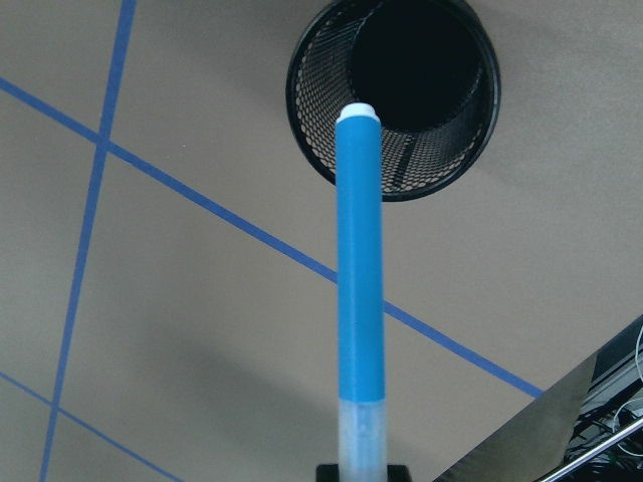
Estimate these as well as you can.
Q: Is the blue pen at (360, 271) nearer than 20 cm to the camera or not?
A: Yes.
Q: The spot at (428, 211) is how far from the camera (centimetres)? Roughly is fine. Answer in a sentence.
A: Its depth is about 33 cm.
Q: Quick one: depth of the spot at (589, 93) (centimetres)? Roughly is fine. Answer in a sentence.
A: I'd say 26 cm.
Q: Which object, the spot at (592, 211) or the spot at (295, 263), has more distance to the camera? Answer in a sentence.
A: It would be the spot at (295, 263).
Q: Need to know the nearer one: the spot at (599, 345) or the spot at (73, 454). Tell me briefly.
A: The spot at (599, 345).
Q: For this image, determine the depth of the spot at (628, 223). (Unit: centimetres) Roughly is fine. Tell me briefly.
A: About 29 cm from the camera.
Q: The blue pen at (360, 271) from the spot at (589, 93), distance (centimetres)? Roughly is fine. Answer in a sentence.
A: I get 21 cm.
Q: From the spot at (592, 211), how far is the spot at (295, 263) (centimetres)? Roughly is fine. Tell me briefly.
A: approx 21 cm
